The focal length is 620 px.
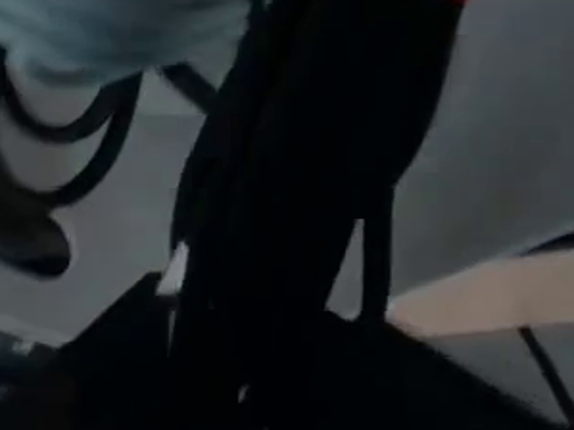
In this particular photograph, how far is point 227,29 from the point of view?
103mm

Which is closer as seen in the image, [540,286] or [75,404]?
[75,404]

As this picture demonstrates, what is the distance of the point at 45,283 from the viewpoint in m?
0.134

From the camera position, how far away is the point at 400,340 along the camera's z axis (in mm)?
84

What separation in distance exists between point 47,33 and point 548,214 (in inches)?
3.90

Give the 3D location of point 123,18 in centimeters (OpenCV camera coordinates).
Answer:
(-2.6, -3.1, 9.5)

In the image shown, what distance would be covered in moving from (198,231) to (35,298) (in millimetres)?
70

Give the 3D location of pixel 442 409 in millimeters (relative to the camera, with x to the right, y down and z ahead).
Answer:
(15, 20, 67)

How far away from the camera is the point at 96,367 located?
6.8cm

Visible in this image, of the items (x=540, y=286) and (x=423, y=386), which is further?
(x=540, y=286)

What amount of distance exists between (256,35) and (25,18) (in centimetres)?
4.1

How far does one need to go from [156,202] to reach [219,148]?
0.247ft

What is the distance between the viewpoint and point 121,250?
0.474 feet

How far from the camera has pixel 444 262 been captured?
0.140 meters

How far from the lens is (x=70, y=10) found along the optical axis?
9.2cm

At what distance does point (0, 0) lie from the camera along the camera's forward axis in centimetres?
8.9

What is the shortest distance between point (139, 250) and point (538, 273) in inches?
8.26

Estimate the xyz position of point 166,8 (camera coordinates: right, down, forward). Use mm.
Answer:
(-19, -33, 96)

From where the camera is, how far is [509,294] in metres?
0.313

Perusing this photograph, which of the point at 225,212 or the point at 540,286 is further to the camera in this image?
the point at 540,286
